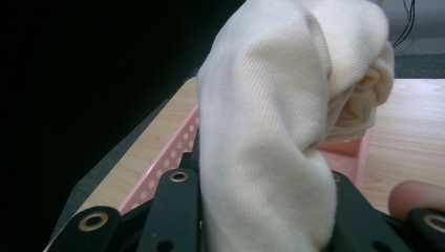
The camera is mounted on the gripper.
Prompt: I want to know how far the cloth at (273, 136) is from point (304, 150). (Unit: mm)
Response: about 13 millimetres

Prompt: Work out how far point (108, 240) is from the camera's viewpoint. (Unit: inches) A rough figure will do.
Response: about 2 inches

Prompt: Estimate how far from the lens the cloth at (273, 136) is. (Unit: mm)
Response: about 58 millimetres

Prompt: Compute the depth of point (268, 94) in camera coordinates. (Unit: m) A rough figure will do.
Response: about 0.06 metres

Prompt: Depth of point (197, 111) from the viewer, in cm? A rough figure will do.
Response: about 32 centimetres

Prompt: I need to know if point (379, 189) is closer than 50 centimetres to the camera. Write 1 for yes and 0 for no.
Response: 1

